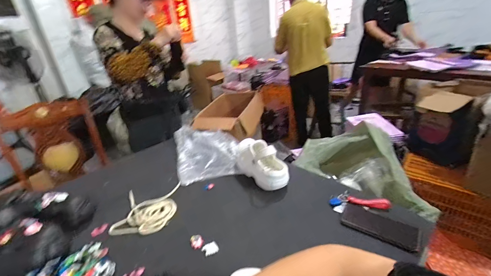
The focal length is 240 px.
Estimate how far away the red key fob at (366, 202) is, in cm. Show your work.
Edge pixels: (346, 201), (391, 204)
True size ≈ 11.9 cm
Size in the image = √((391 - 346)² + (204 - 201)²) = 45 px
Depth = focal length × true size / size in the image = 240 × 11.9 / 45 = 63.5 cm
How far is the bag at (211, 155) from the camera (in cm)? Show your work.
Edge pixels: (174, 142), (238, 142)
True size ≈ 25.5 cm
Size in the image = 238 - 174 = 64 px
Depth = focal length × true size / size in the image = 240 × 25.5 / 64 = 95.6 cm
